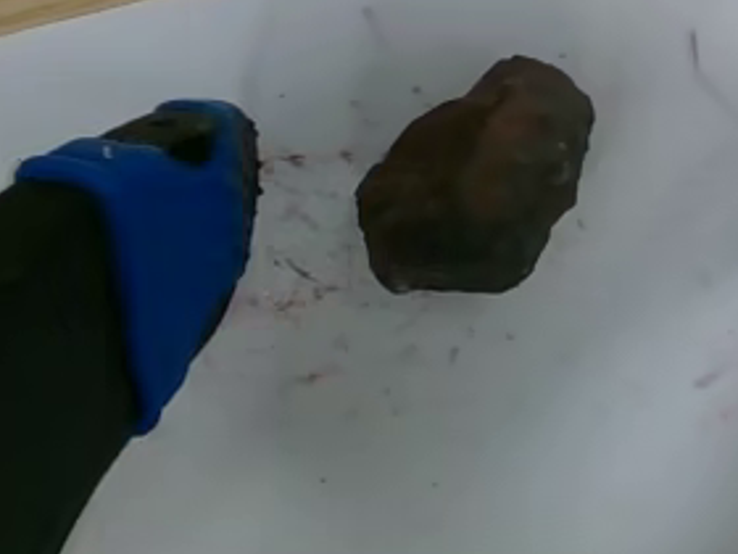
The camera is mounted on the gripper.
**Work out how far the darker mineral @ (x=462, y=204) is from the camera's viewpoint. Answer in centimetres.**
10.6 centimetres

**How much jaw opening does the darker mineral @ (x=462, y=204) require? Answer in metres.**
0.020 metres

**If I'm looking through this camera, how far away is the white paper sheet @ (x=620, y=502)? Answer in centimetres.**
13.7 centimetres

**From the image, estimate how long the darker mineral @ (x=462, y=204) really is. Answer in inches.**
1.2 inches

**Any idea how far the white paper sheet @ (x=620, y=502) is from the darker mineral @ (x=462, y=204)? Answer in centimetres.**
5.6 centimetres

